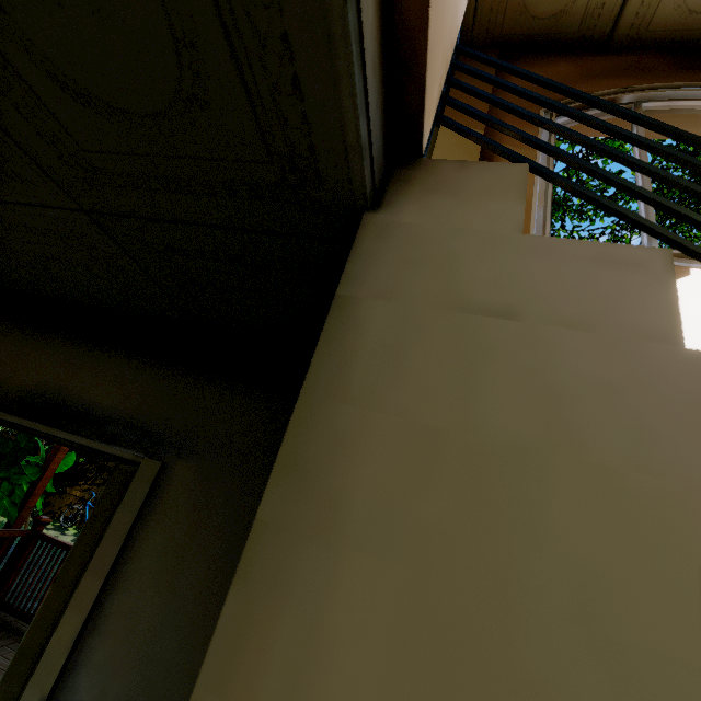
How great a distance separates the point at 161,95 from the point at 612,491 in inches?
42.5

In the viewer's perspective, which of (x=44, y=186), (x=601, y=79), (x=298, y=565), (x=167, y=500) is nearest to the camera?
(x=298, y=565)

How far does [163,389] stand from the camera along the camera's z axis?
6.06 feet

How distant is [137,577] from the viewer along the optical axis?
1.45 meters

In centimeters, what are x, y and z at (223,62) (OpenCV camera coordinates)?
(-23, -52, 63)

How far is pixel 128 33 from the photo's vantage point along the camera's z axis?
63 centimetres

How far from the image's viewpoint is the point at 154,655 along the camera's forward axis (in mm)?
1323

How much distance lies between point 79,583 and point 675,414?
2054mm

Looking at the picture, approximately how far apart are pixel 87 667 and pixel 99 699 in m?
0.12

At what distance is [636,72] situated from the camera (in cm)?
252

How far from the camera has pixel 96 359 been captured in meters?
1.99

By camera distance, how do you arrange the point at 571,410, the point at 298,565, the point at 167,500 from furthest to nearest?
the point at 167,500, the point at 571,410, the point at 298,565

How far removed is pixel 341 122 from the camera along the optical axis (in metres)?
0.66

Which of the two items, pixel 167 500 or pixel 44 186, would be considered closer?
pixel 44 186

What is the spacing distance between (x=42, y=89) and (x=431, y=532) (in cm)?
121

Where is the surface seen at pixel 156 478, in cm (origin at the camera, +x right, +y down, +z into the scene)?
(-90, 59, 161)

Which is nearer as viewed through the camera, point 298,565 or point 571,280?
point 298,565

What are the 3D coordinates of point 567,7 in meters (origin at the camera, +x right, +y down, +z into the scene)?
(1.58, -2.50, 2.55)

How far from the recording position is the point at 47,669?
4.33 ft

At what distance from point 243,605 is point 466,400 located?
459 millimetres

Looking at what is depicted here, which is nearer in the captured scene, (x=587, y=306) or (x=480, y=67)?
(x=587, y=306)

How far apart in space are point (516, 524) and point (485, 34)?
3.71m

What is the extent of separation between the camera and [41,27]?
0.66m
